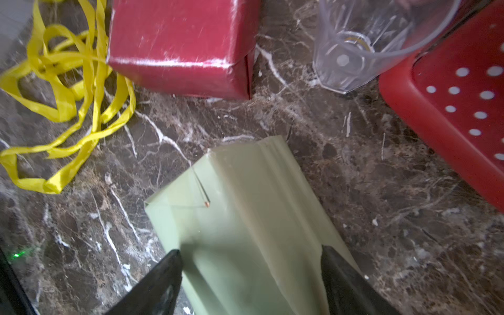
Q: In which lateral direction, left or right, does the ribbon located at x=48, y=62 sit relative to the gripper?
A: Left
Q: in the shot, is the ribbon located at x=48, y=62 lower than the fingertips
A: No
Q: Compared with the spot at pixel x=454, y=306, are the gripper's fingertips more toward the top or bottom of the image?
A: Top
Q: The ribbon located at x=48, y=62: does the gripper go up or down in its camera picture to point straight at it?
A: Up
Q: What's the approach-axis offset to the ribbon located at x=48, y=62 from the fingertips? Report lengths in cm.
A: 23.2 centimetres
